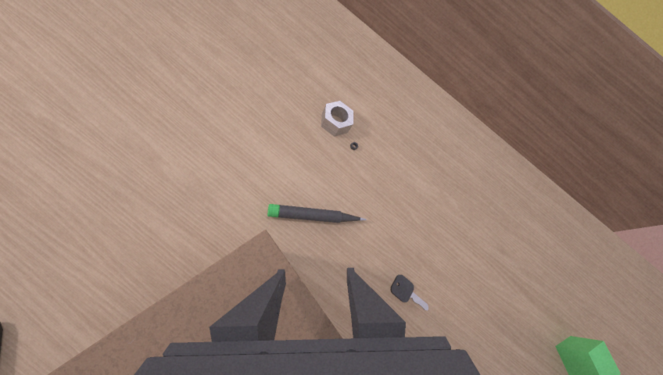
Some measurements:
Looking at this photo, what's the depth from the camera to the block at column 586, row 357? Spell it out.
two hundred ninety-six millimetres
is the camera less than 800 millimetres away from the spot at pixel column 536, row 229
yep
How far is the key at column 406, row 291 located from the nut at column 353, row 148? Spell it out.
one hundred eighty-eight millimetres
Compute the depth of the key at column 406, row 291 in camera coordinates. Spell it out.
two hundred eighty-eight millimetres
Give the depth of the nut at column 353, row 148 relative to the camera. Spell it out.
three hundred thirty-five millimetres
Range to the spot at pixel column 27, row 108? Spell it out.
two hundred forty-one millimetres
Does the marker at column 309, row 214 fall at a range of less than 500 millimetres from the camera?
yep
